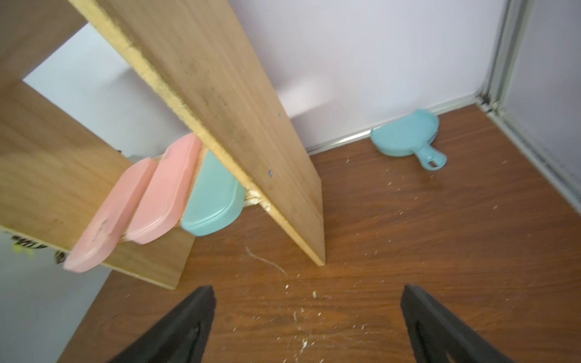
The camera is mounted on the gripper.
<question>Does the pink case at <95, 245> lie left or right of the jaws?</question>
<answer>left</answer>
<question>Estimate the distance from the camera to the pink case at <95, 245>.</question>
<answer>30.3 centimetres</answer>
